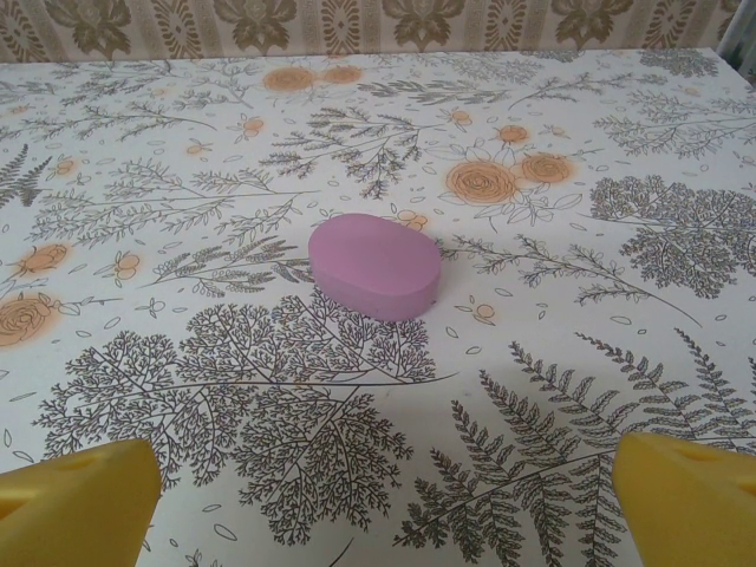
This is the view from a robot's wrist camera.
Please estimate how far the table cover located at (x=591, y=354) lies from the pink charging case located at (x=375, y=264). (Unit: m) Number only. 0.097
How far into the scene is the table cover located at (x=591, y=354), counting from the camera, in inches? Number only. 7.5
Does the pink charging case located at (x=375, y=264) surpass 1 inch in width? yes
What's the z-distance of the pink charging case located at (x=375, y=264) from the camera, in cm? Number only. 19.5
